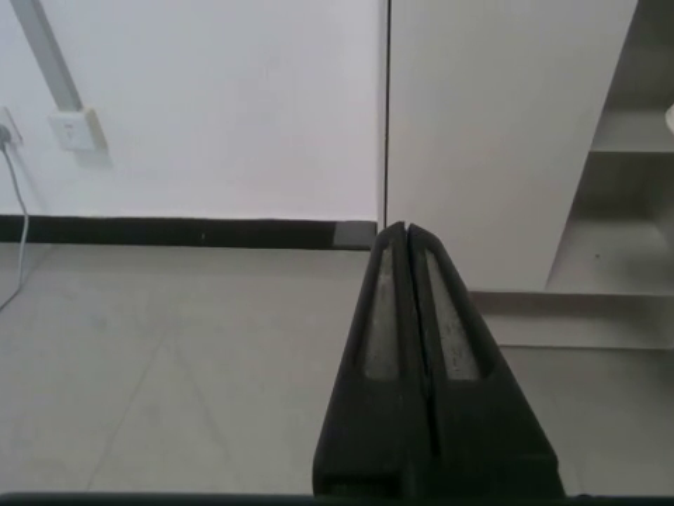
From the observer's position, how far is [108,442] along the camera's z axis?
0.736 meters

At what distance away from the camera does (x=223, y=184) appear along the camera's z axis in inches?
39.33

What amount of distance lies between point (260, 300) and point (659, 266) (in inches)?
29.55

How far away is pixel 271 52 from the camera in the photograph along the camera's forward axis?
0.832 metres

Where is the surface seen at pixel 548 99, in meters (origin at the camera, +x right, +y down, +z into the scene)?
(0.259, -0.189, 0.548)

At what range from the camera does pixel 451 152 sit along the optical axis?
600 millimetres

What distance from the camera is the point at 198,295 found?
96.7 centimetres

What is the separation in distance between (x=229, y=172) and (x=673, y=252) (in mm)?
870

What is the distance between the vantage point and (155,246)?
3.582 ft

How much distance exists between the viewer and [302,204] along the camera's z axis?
1013 mm

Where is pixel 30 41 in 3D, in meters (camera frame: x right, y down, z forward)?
(-0.542, -0.374, 0.846)

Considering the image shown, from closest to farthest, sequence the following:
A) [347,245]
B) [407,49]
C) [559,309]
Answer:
[407,49] < [559,309] < [347,245]

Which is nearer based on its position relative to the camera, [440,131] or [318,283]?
[440,131]

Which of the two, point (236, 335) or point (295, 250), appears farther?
point (295, 250)

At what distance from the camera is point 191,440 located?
2.398ft

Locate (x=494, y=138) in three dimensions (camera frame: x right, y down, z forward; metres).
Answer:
(0.204, -0.148, 0.583)

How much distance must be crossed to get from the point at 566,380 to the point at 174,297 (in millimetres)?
776

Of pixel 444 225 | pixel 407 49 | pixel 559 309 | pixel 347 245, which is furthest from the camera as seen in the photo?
pixel 347 245

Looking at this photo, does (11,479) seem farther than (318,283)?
No

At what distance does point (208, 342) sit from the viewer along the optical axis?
87.9 cm

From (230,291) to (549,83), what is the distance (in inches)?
27.82

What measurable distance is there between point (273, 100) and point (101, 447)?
65.9 centimetres

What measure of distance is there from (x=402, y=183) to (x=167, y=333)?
552 millimetres
